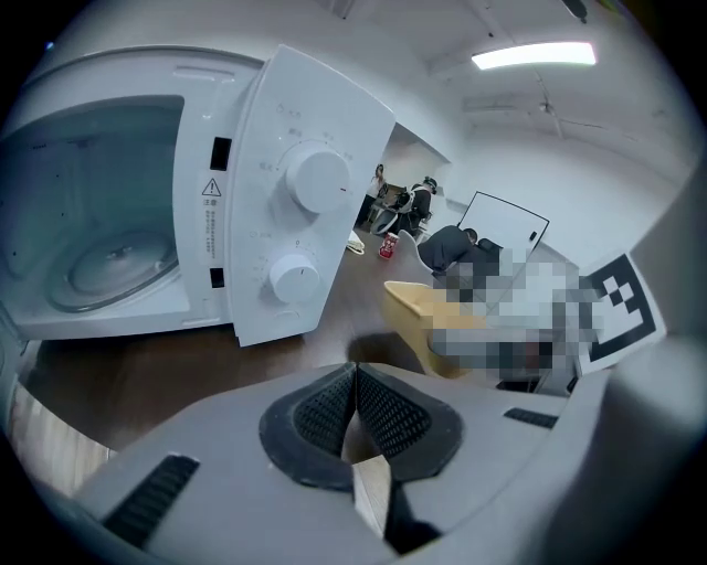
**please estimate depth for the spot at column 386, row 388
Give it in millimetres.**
77 mm.

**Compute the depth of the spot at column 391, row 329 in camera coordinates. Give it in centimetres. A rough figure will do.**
30 cm.

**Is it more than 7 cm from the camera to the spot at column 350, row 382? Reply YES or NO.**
YES.

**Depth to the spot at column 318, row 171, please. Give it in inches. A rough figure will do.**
3 in.

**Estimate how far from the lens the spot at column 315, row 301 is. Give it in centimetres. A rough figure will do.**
18 cm.

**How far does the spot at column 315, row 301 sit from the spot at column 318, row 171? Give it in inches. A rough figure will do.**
5 in.

